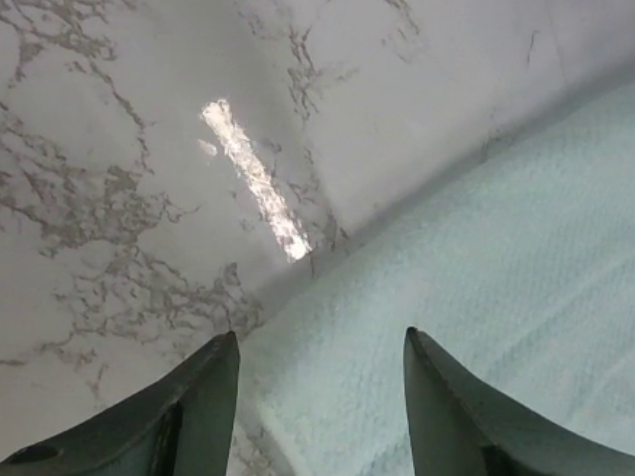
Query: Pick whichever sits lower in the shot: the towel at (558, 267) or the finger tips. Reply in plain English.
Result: The finger tips are lower in the shot.
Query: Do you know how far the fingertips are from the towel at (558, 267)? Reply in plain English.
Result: Approximately 13 centimeters.
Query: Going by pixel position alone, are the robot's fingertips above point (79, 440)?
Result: Yes.
